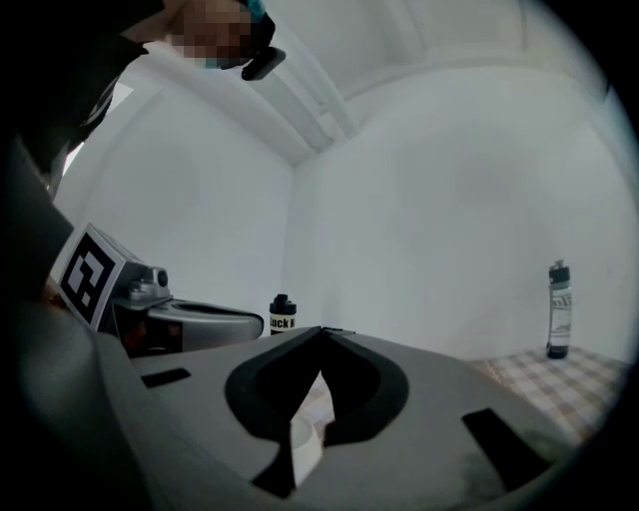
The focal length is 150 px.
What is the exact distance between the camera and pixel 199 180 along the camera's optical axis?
51.1cm

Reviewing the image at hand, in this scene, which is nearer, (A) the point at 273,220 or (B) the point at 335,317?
(B) the point at 335,317

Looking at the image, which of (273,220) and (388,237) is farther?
(273,220)

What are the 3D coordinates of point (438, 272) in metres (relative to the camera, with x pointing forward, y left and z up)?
(0.408, -0.380, -0.065)

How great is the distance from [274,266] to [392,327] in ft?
2.115

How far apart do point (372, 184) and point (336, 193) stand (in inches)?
7.45

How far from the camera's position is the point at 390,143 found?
601mm

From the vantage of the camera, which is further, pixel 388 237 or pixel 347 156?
pixel 347 156

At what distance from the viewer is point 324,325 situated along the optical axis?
611 millimetres

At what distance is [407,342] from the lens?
41.3 centimetres

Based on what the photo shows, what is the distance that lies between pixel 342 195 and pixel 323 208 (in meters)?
0.119

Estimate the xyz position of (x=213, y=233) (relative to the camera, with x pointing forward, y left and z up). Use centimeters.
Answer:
(56.3, 46.1, 8.5)

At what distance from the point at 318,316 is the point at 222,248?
0.524 metres

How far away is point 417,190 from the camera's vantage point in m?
0.496

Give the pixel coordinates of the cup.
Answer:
[306,435]

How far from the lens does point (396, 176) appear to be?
0.558 m

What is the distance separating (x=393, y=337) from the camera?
444mm

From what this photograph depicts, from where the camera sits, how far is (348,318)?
1.826ft
